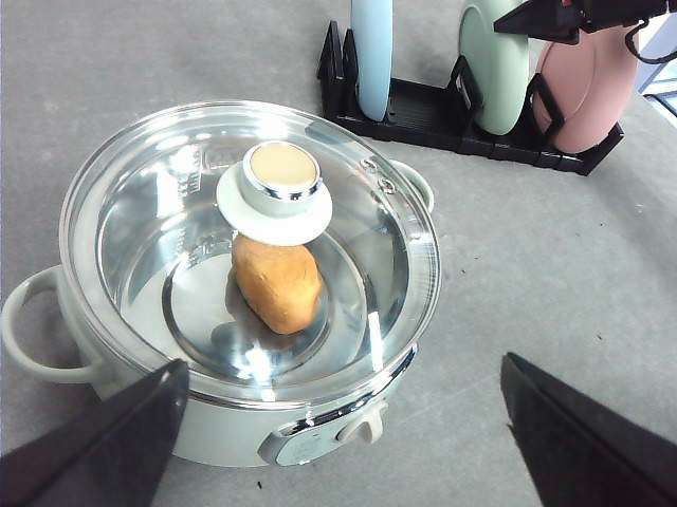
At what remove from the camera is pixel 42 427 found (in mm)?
340

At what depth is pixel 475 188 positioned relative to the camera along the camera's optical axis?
63.4cm

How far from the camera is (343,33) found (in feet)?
2.522

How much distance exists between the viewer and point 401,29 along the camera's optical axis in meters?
0.832

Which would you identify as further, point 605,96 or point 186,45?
point 186,45

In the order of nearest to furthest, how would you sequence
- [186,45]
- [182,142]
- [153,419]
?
[153,419], [182,142], [186,45]

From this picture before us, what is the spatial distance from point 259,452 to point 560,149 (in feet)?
1.913

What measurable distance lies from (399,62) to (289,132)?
443mm

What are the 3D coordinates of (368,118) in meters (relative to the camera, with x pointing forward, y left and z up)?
(0.610, -0.021, 0.170)

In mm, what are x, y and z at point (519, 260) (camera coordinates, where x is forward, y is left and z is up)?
(576, -201, -9)

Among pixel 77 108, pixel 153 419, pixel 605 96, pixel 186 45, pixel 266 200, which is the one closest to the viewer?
pixel 153 419

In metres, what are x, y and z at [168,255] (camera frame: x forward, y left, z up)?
(0.389, 0.148, -0.002)

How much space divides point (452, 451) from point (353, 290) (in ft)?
0.530

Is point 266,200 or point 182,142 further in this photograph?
point 182,142

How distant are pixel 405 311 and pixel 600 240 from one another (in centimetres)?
43.3

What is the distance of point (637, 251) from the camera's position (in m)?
0.649

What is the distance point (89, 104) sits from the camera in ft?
1.743

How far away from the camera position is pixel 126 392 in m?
0.103

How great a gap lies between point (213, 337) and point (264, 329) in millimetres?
41

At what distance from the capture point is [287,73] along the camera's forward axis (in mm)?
667

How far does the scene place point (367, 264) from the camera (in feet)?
1.384

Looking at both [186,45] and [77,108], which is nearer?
[77,108]

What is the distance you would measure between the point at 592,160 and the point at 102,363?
677 millimetres
